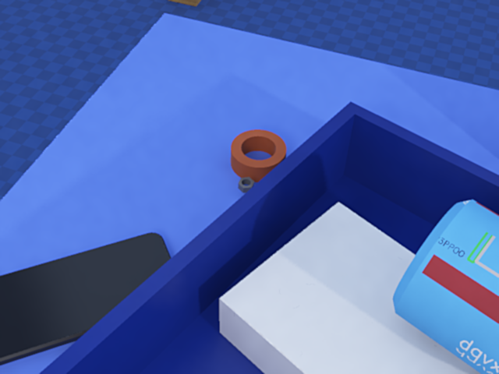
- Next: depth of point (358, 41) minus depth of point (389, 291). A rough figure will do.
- 166cm
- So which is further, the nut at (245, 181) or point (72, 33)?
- point (72, 33)
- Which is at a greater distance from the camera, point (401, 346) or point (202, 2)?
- point (202, 2)
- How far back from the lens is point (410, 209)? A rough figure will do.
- 55cm
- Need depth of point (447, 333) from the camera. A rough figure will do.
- 37cm
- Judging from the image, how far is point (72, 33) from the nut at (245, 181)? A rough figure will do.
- 170cm
